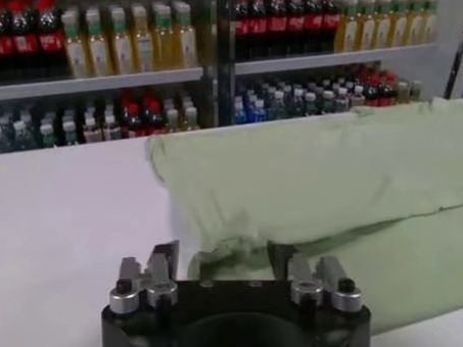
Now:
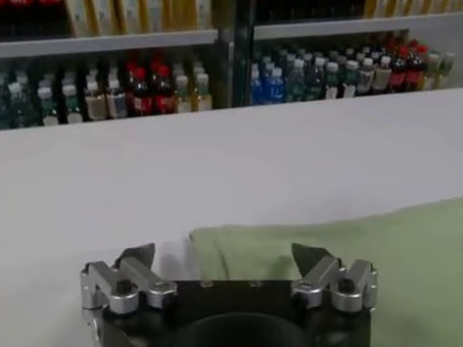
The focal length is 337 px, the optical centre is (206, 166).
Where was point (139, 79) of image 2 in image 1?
[133, 114]
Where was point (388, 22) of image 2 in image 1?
[357, 56]
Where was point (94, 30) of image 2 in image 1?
[92, 71]
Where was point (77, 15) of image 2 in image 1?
[76, 60]
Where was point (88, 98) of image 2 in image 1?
[86, 133]
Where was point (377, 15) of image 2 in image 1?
[346, 50]
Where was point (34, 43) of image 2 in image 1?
[37, 85]
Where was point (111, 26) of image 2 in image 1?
[107, 67]
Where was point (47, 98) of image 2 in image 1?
[49, 134]
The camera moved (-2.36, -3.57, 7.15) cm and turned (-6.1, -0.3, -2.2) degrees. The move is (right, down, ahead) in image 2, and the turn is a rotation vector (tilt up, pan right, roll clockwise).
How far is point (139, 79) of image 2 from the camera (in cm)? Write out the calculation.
Same point in image 1: (133, 114)
Lens distortion: small
With the camera's turn undone = (133, 114) rotated by (6.1, 0.3, 2.2) degrees = (136, 74)
Disparity in y = 74 - 79 = -5 px, too small to triangulate
Estimated depth ≈ 99.5 cm
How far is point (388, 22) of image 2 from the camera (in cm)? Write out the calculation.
Same point in image 1: (357, 56)
Lens distortion: small
With the camera's turn undone = (357, 56) rotated by (6.1, 0.3, 2.2) degrees = (370, 21)
Disparity in x = 370 - 388 = -18 px
Pixels from centre = 370 - 206 = 164 px
Depth = (focal length * move right - pixels from centre * move ahead) / disparity = (337 * (-2.36) - 164 * 7.15) / (-18) = (-795.32 - 1172.6) / (-18) = -1967.92 / (-18) = 109.3 cm
